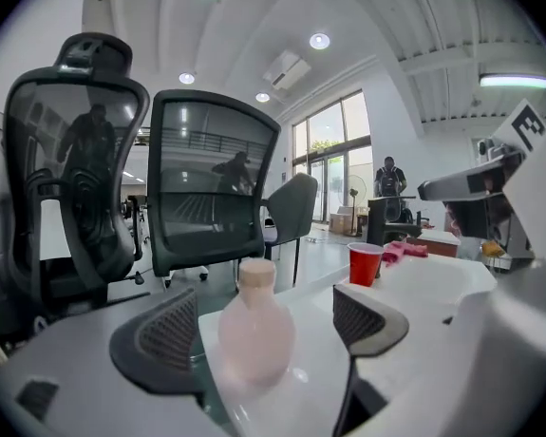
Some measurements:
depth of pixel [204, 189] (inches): 19.2
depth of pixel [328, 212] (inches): 187.4
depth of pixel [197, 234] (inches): 19.1
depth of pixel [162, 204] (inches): 16.5
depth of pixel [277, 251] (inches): 70.4
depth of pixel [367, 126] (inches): 131.1
